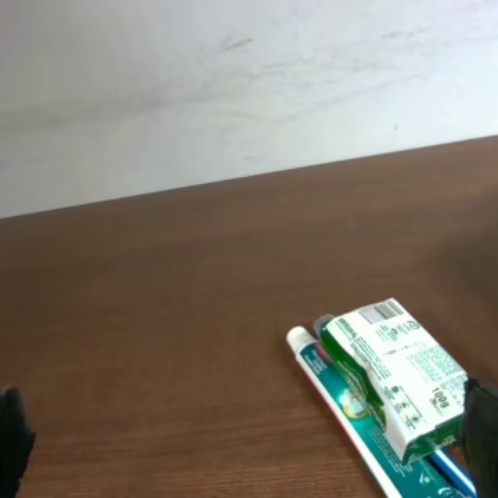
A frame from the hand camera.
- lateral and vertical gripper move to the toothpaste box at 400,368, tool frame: right: 0.083m / down: 0.094m
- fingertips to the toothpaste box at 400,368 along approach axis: 0.121m
